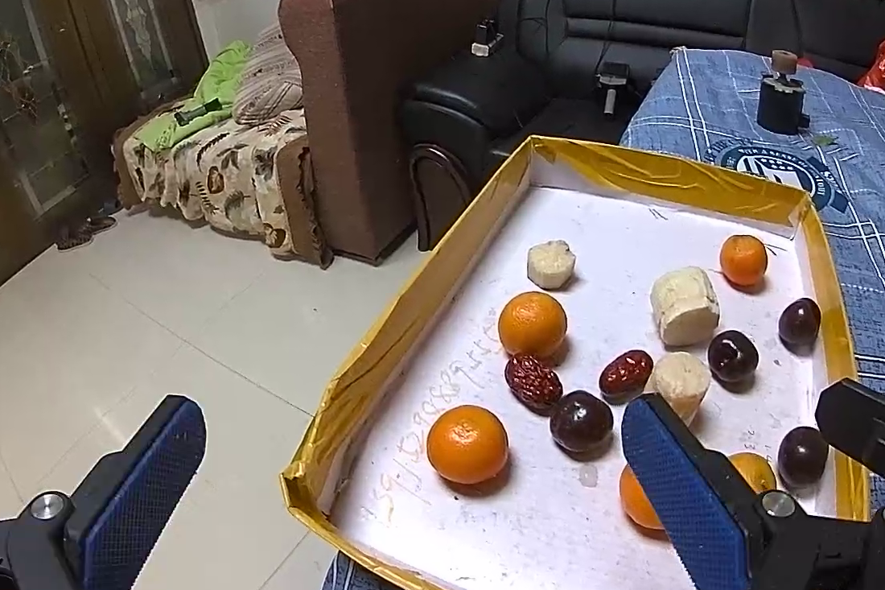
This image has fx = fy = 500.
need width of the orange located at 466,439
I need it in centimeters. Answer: 3.3 centimeters
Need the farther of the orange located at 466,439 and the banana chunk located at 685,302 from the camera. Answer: The banana chunk
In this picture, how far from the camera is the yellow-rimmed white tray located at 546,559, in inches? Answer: 6.5 inches
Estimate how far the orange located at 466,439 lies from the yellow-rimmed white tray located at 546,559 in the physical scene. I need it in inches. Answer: 2.4 inches
